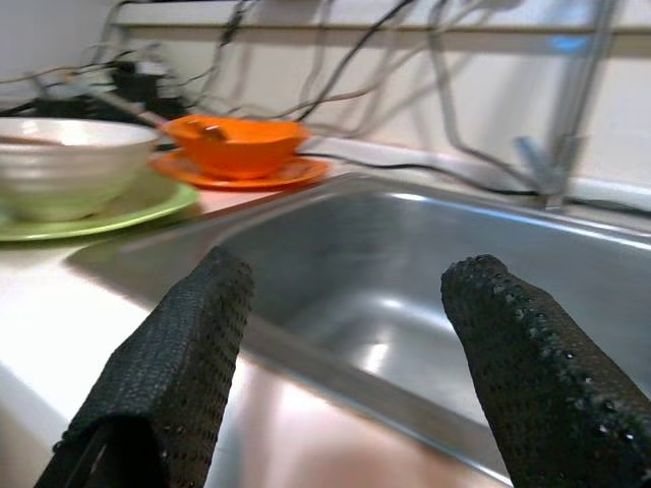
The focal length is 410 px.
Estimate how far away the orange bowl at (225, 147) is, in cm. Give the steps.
True size ≈ 13.1 cm
Endpoints: (177, 144), (293, 152)
Size in the image = √((293 - 177)² + (152 - 144)²) = 116 px
Depth = focal length · true size / size in the image = 410 · 13.1 / 116 = 46.3 cm
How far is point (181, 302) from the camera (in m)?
0.072
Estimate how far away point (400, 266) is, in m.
0.540
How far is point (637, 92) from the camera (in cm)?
45.6
